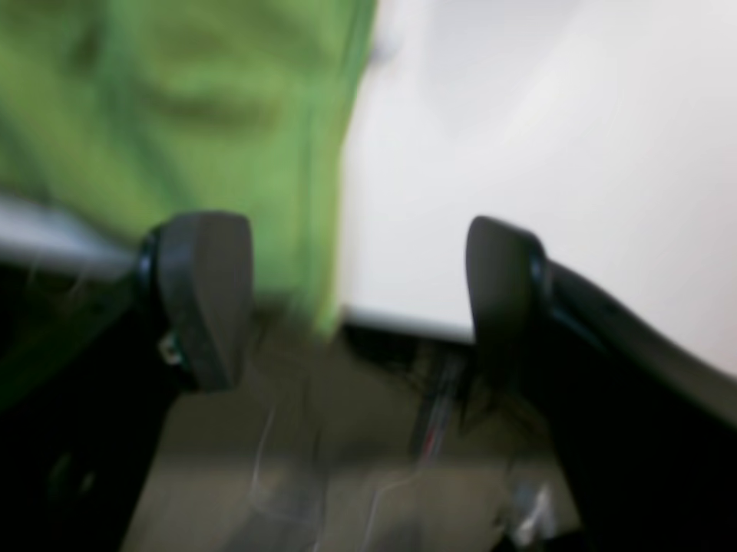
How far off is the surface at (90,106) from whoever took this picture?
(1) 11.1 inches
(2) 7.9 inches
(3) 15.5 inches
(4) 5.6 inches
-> 4
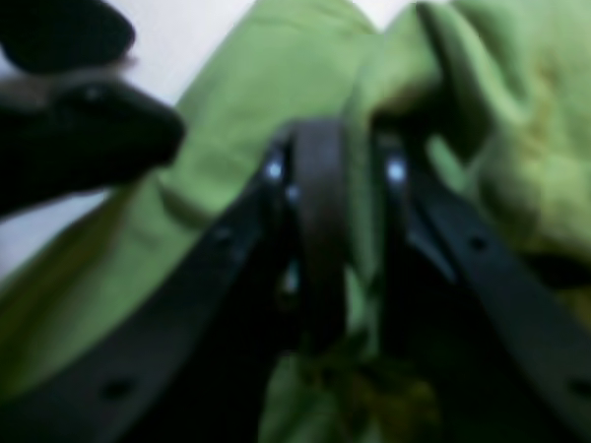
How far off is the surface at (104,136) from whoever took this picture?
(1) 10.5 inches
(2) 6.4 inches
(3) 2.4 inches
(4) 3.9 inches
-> 2
